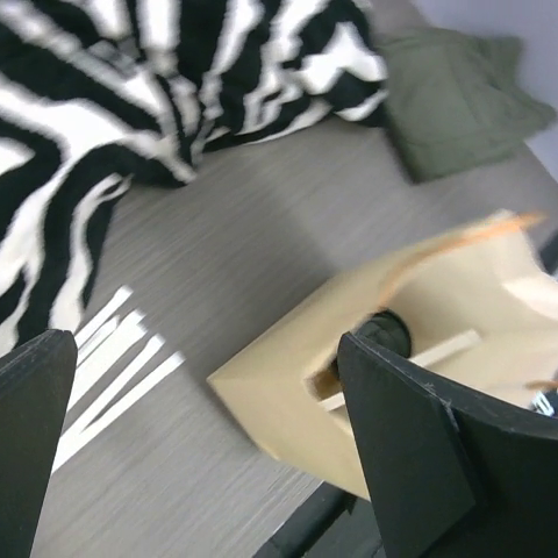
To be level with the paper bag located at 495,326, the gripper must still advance 0.14 meters.
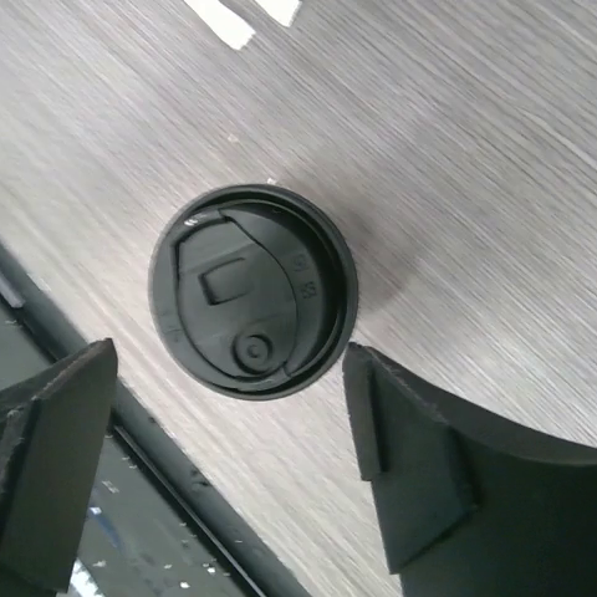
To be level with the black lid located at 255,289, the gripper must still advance 0.04 meters.
